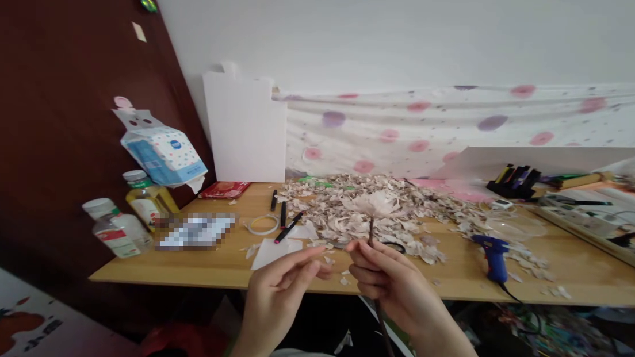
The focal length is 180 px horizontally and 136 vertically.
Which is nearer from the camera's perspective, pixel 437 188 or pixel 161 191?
pixel 161 191

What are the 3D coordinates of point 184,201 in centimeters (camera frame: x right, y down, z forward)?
(-49.1, 11.2, 67.2)

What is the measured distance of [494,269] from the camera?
0.410 m

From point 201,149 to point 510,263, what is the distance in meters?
1.046

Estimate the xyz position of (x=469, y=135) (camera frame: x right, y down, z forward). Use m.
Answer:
(0.630, -0.237, 0.747)

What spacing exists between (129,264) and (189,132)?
1.767ft

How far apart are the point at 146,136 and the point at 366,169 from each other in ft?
2.672

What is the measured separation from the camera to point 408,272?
7.98 inches

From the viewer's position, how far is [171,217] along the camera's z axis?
1.862ft

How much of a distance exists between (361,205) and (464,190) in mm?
778

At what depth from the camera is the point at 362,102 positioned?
674mm

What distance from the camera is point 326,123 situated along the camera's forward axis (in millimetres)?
725

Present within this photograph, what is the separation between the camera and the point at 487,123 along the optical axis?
716mm

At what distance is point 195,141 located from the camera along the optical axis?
26.80 inches

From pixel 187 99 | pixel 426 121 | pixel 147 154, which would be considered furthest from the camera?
pixel 426 121

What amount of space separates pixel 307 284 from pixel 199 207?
59.6cm

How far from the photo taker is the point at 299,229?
1.776 ft

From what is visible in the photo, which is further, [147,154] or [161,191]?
[161,191]

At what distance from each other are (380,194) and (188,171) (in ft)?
1.796

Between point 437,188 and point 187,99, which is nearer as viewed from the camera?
point 187,99

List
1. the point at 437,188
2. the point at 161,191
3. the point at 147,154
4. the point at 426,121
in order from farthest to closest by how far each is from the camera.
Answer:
the point at 437,188, the point at 426,121, the point at 161,191, the point at 147,154

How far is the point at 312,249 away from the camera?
0.726 ft

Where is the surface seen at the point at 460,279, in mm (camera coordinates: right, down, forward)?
(305, 283, 414)
